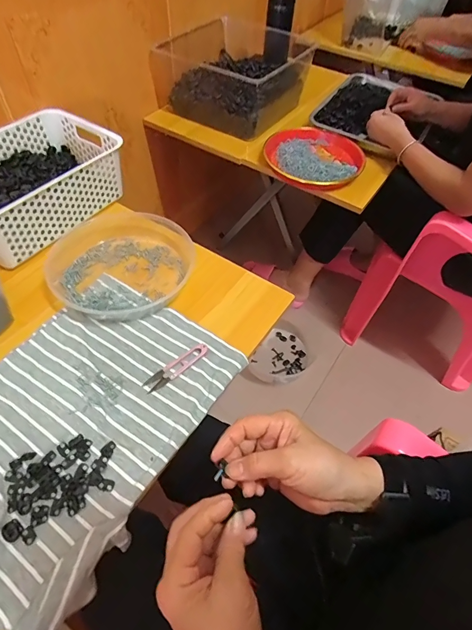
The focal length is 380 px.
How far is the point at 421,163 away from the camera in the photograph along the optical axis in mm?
760

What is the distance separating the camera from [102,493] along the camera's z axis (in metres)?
0.43

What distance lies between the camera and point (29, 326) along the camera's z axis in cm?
56.5

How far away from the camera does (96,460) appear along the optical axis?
45.2 centimetres

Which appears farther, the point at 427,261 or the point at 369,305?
the point at 369,305

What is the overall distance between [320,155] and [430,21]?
35.59 inches

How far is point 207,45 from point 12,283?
83.9cm

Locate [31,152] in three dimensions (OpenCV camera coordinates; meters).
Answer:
(-0.403, -0.320, 0.746)

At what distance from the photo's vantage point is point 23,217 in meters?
0.59

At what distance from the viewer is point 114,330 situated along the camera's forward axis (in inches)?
22.31

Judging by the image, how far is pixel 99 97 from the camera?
85.0 centimetres

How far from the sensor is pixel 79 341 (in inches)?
21.60

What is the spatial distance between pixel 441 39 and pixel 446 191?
0.97 meters

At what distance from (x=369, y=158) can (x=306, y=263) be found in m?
0.36

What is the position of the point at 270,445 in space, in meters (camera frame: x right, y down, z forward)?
(0.033, 0.123, 0.358)

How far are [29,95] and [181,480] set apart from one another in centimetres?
75.3

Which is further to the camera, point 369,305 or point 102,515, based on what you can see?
point 369,305

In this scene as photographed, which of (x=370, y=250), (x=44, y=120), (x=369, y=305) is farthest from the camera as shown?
(x=370, y=250)

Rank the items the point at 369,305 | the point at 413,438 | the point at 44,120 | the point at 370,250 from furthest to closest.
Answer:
the point at 370,250, the point at 369,305, the point at 44,120, the point at 413,438

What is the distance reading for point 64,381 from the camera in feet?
1.68

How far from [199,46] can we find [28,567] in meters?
1.14

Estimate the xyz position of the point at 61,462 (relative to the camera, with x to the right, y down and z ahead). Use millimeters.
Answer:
(-207, 175, 449)
